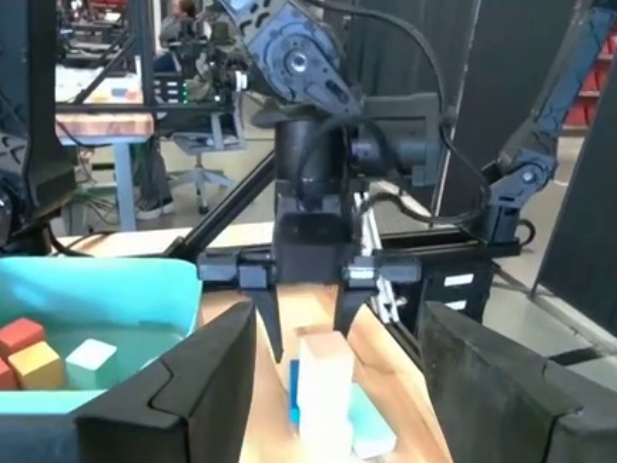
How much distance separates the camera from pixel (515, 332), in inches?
82.4in
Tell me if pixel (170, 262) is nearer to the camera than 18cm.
no
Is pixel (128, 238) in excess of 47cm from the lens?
yes
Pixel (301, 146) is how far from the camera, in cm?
35.2cm
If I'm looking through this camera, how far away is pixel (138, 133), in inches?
55.8in
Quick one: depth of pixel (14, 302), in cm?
42.5cm
